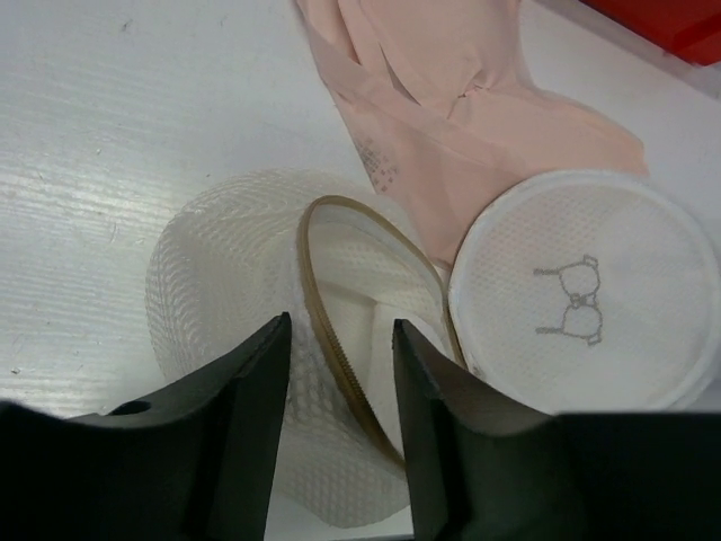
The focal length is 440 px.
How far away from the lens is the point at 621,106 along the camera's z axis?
1.261ft

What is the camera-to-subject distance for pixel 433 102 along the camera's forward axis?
0.306 meters

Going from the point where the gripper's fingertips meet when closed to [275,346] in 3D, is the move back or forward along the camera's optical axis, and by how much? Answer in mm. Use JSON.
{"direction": "back", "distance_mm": 30}

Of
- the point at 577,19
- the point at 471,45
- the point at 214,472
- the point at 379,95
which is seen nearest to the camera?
the point at 214,472

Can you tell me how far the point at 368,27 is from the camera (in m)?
0.289

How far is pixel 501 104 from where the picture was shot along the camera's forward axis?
1.076ft

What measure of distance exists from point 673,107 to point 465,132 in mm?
250

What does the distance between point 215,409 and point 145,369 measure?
176 mm

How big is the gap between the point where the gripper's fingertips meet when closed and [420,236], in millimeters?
153

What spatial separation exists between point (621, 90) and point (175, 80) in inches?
14.46

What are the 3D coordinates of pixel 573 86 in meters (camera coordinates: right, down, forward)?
(0.178, -0.155, 0.362)

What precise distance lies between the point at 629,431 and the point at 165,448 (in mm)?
51

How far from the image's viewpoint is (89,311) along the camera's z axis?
21.9 cm

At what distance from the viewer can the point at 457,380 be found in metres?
0.092

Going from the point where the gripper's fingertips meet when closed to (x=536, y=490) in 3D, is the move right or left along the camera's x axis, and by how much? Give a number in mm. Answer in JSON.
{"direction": "right", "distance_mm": 21}

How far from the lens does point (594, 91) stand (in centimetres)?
37.1

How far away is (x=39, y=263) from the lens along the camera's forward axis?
0.212m

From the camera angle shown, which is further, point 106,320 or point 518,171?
point 518,171

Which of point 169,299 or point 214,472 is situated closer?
point 214,472

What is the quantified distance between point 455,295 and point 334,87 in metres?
0.153

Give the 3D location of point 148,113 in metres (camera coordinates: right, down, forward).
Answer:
(-0.113, -0.086, 0.234)

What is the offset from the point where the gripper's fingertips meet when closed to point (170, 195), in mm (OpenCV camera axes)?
(-96, -60, 87)

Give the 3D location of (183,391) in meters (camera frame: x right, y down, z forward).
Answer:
(-0.034, 0.023, 0.085)

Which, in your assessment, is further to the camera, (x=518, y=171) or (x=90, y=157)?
(x=518, y=171)

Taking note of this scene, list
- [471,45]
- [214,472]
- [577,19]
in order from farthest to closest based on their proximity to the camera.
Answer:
[577,19], [471,45], [214,472]

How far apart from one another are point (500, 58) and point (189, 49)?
0.224 m

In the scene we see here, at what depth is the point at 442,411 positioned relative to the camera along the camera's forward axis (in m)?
0.074
